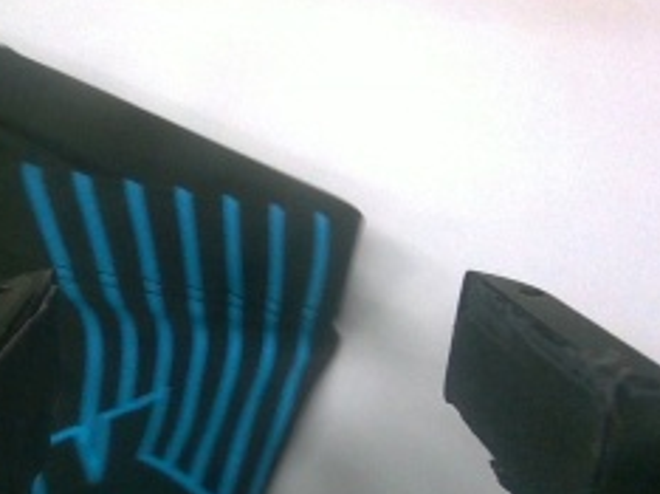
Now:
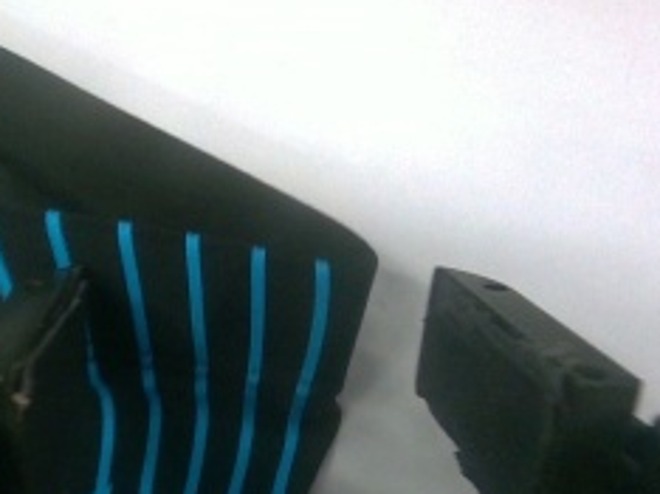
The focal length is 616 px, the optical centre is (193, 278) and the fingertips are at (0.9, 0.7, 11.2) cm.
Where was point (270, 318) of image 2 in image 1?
[286, 260]
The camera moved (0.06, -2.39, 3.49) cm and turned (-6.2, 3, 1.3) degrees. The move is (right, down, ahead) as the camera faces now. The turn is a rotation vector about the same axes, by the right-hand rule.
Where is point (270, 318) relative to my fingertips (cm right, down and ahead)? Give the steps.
Same point in image 1: (286, 260)
Lens distortion: small
With the camera's turn undone = (286, 260) rotated by (6.2, -3, -1.3) degrees = (253, 191)
Disparity in y = 191 − 318 = -127 px
Pixels from centre = 191 − 278 = -87 px
Depth = (focal length × move down − pixels from centre × move ahead) / disparity = (616 × (-2.39) − (-87) × 3.49) / (-127) = (-1472.24 − (-303.63)) / (-127) = -1168.61 / (-127) = 9.2 cm
Right of the camera = (x − centre x) × depth / focal length = (270 − 193) × 9.2 / 616 = 1.1 cm
Down from the camera = (y − centre y) × depth / focal length = (318 − 278) × 9.2 / 616 = 0.6 cm
Offset = (right, down, depth) − fingertips = (1.1, 0.6, 9.2) − (0.9, 0.7, 11.2) = (0.2, -0.1, -2.0) cm
Between the fingers? yes
